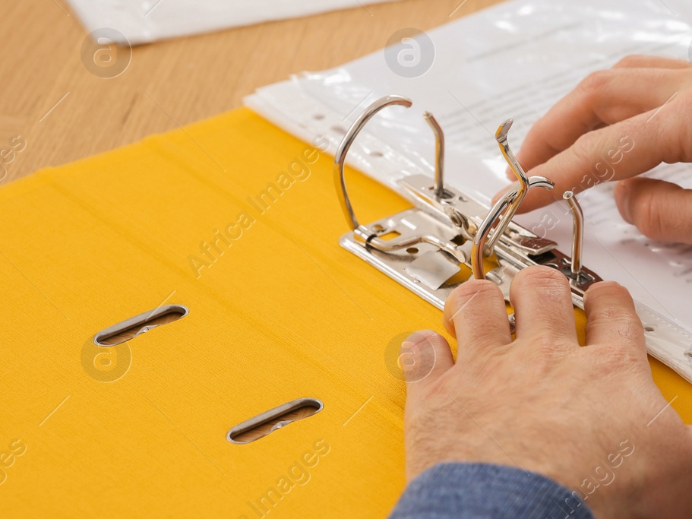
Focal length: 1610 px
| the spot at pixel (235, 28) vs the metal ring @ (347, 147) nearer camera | The metal ring @ (347, 147) |
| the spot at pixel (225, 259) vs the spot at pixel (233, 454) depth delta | 8.5 cm |
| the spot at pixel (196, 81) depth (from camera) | 75.0 cm |
